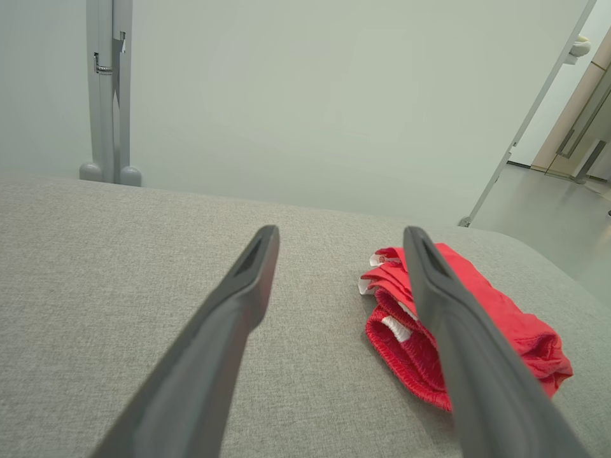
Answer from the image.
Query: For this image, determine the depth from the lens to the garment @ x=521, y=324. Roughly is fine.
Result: Roughly 23 cm from the viewpoint.
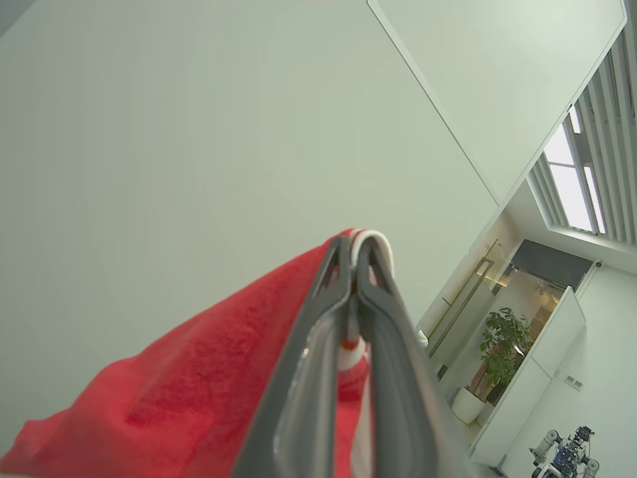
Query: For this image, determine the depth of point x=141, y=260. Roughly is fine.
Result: Roughly 50 cm from the viewpoint.
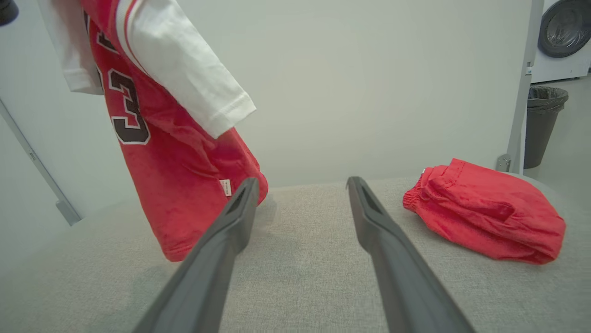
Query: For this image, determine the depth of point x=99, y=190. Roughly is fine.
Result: Roughly 102 cm from the viewpoint.
